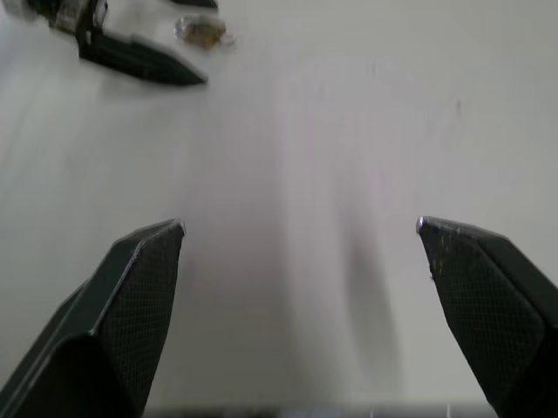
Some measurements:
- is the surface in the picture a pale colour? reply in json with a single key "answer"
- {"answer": "yes"}
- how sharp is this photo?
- it's rather soft and blurry, especially around the objects at the top left.
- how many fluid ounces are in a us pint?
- 16 fluid ounces
- how far away is the point at <204, 32> from the camera in this shot
I need it in cm.
- In camera coordinates, the point at <204, 32> has a depth of 23.9 cm.
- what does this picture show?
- two dark gripper fingers reach in from the lower corners over a pale, shiny surface, with a few dark objects and a small gold-coloured one near the top left.
